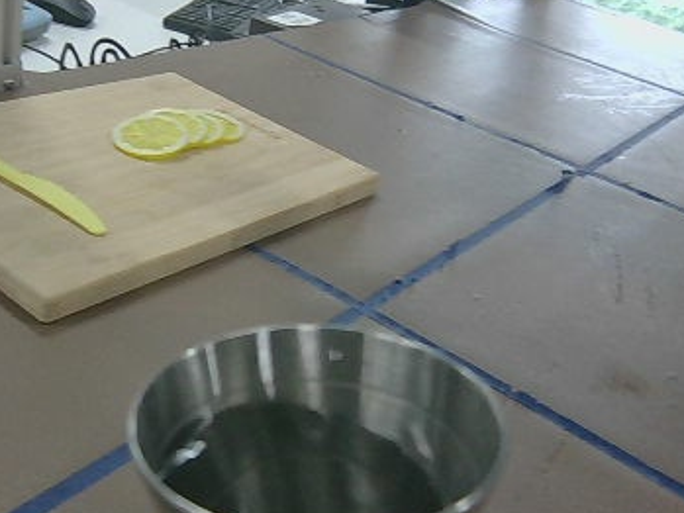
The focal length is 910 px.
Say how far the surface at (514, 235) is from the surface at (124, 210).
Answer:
30.3 cm
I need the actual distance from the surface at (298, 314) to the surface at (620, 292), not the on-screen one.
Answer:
25.2 cm
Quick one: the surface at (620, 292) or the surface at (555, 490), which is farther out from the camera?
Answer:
the surface at (620, 292)
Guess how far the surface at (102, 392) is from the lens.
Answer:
44.3 cm
